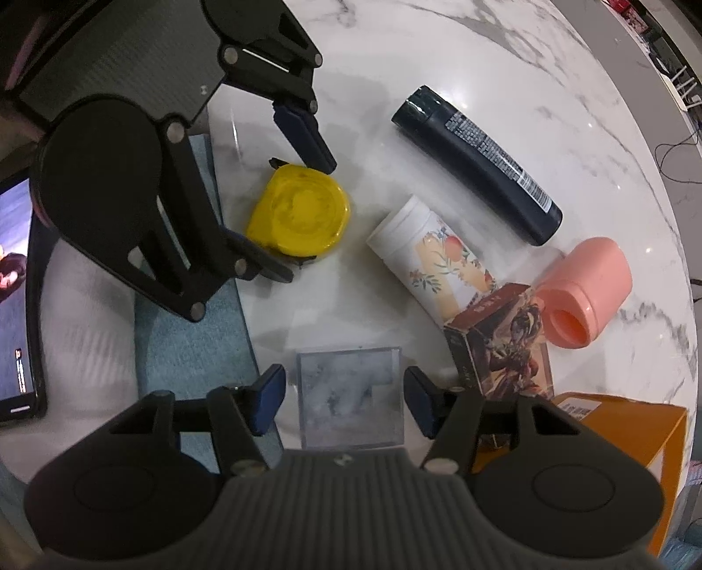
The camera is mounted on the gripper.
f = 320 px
A string stretched from point (420, 51) to point (304, 22) would measure 4.1 in.
The camera sees point (237, 247) at a depth of 5.0 in.
Between point (285, 309) and point (237, 247), the distance is 2.5 in.
Point (474, 330) lies at roughly 6.2 in from the camera.
In this image, the depth of point (285, 309) is roughly 7.2 in.
The z-distance from the camera to point (363, 124) is 8.1 in.
As the crow flies, point (556, 257) to point (474, 330) is 5.2 in.
